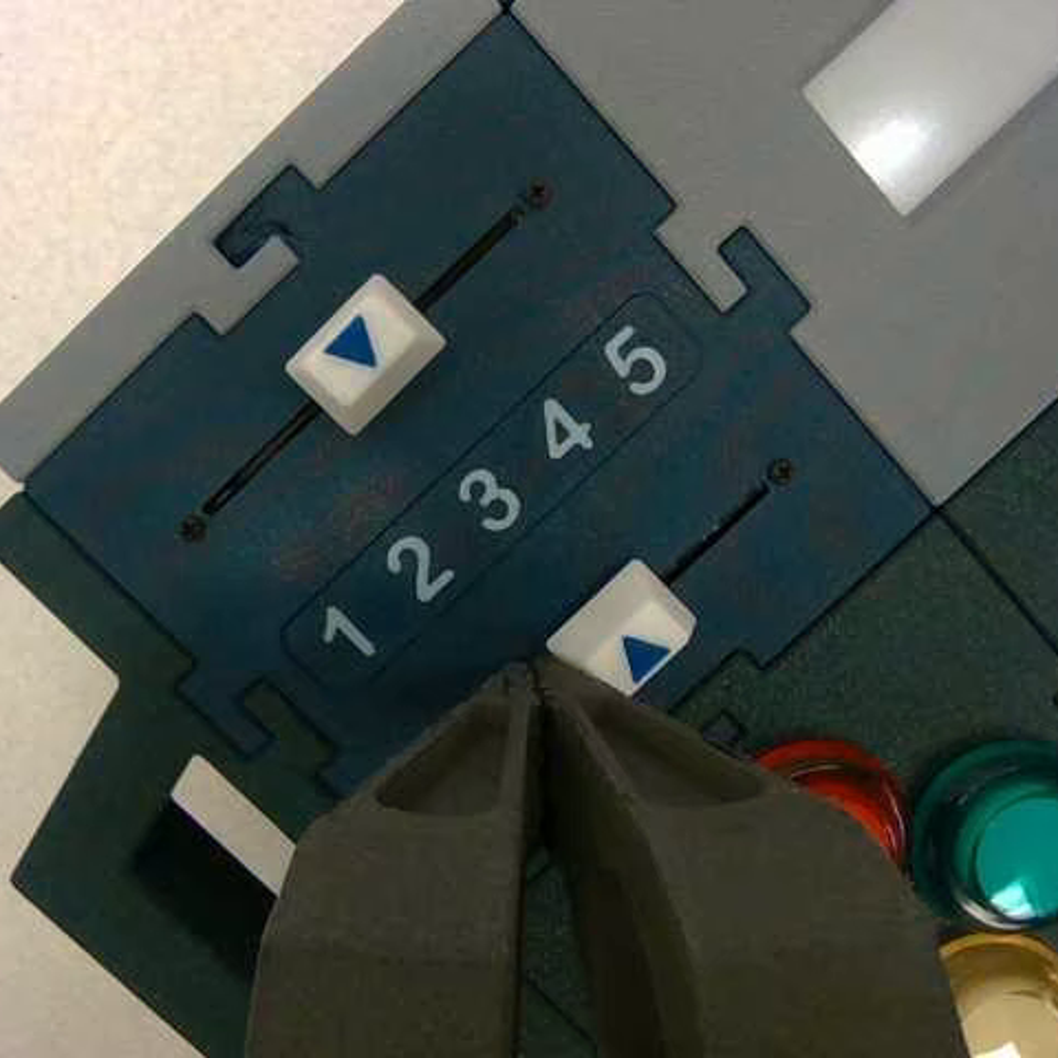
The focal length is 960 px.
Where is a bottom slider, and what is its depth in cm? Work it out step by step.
Location: (622, 627)
Endpoints: (588, 599), (660, 671)
Size in the image = √((660 - 588)² + (671 - 599)²) = 102 px
True size ≈ 1.5 cm
Distance = focal length · true size / size in the image = 960 · 1.5 / 102 = 14.1 cm
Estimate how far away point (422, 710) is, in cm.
14.9
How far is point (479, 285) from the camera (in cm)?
14.1
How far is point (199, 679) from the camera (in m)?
0.147
